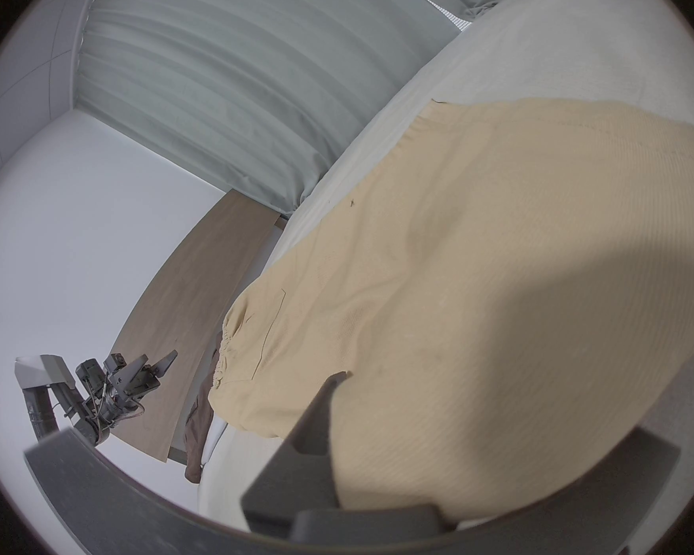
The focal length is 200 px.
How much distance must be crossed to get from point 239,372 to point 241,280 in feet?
3.078

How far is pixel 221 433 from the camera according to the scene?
0.987 feet

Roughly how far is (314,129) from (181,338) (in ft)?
3.960

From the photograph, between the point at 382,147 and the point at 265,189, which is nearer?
the point at 382,147

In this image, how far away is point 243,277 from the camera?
1.038m

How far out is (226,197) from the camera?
3.836 ft

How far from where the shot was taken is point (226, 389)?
200 millimetres

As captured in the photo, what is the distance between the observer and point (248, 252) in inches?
43.74

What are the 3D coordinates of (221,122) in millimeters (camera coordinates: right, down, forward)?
(-723, -872, 873)

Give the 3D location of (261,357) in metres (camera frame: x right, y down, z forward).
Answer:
(-0.083, 0.078, 0.186)

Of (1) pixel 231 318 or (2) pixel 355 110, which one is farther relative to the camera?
(2) pixel 355 110

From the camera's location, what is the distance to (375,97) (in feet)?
2.448

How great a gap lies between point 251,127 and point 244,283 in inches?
33.93

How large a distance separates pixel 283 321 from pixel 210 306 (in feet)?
3.010

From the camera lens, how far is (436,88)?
22.3 cm

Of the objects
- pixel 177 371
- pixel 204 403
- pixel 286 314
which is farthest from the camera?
pixel 177 371

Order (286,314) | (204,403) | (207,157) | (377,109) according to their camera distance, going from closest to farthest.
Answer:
(286,314)
(204,403)
(377,109)
(207,157)

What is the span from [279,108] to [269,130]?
0.434 ft

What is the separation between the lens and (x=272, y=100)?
2.626 ft

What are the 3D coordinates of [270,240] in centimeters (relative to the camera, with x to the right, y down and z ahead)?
(-48.8, -23.0, 125.1)

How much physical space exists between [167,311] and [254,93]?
3.733 ft

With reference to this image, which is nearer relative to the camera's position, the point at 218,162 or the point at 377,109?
the point at 377,109

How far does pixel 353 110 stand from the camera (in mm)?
816
